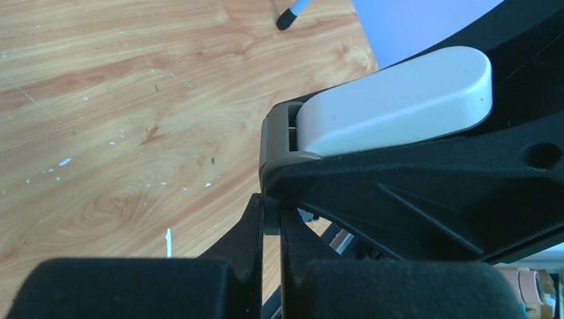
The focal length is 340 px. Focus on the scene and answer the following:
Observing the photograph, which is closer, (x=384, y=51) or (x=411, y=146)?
(x=411, y=146)

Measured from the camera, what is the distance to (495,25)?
0.406ft

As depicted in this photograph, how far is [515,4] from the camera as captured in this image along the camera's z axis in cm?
12.3

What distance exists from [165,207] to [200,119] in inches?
3.81

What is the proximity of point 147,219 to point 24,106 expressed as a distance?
0.399 feet

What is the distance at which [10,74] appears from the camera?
0.23 meters

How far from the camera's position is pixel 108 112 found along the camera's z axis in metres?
0.28

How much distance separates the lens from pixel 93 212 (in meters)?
0.25

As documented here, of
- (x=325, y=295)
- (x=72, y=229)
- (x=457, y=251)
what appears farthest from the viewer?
(x=72, y=229)

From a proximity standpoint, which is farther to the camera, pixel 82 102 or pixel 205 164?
pixel 205 164

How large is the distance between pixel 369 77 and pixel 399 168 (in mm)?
31

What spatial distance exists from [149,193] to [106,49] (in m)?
0.13

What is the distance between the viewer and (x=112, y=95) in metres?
0.28

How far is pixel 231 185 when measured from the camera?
35.2 centimetres

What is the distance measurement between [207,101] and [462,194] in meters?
0.28

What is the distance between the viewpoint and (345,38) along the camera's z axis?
60.4 cm

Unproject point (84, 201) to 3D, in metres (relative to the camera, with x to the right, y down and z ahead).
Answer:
(-0.148, 0.032, 0.250)

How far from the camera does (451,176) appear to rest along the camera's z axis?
0.338 feet

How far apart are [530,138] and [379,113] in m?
0.04

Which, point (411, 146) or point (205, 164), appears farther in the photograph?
point (205, 164)

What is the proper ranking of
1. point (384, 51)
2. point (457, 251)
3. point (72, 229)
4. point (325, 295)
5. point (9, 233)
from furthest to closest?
point (384, 51), point (72, 229), point (9, 233), point (457, 251), point (325, 295)

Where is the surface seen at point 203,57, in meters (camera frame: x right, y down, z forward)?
(-0.085, -0.109, 0.361)

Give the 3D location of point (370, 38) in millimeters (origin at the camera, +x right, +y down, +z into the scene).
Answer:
(182, -247, 694)
